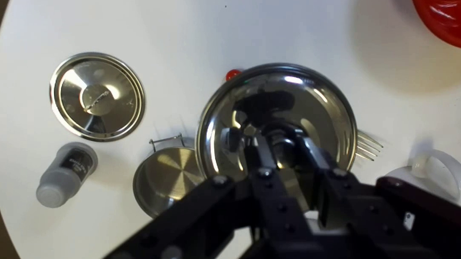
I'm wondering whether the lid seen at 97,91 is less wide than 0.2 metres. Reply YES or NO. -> YES
